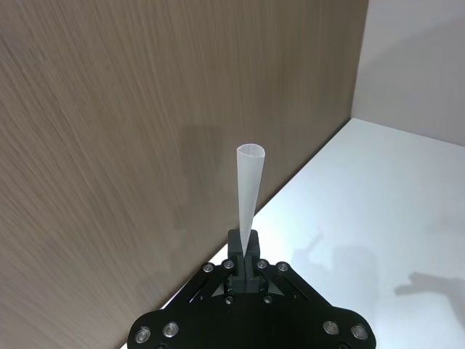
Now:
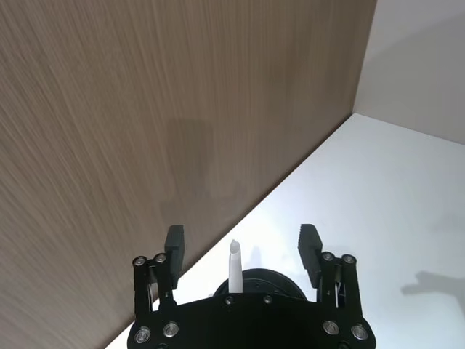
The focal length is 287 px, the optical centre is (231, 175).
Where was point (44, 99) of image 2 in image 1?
[56, 134]
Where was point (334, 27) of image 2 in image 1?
[325, 40]
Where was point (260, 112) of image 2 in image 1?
[255, 125]
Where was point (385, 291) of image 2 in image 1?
[380, 292]
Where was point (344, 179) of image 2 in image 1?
[342, 184]
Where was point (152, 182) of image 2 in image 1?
[155, 198]
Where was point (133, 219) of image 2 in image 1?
[138, 232]
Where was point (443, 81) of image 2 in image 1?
[437, 83]
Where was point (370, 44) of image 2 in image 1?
[364, 51]
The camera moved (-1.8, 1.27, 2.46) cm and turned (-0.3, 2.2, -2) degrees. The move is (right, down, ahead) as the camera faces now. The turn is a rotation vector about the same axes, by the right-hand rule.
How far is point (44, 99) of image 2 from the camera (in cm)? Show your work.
In image 1: (56, 134)
Lens distortion: small
Corrected for the turn = (56, 134) rotated by (0.3, -2.2, 2) degrees = (42, 125)
Parallax in y = 125 - 99 = 26 px
Pixels from centre = 125 - 175 = -50 px
Depth = (focal length * move down - pixels from centre * move ahead) / parallax = (287 * 1.27 - (-50) * 2.46) / 26 = (364.49 - (-123)) / 26 = 487.49 / 26 = 18.7 cm
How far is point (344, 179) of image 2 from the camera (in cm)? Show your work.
In image 1: (342, 184)
Lens distortion: small
Corrected for the turn = (342, 184) rotated by (0.3, -2.2, 2) degrees = (329, 186)
Parallax in x = 329 - 344 = -15 px
Pixels from centre = 329 - 231 = 98 px
Depth = (focal length * move right - pixels from centre * move ahead) / parallax = (287 * (-1.8) - 98 * 2.46) / (-15) = (-516.6 - 241.08) / (-15) = -757.68 / (-15) = 50.5 cm
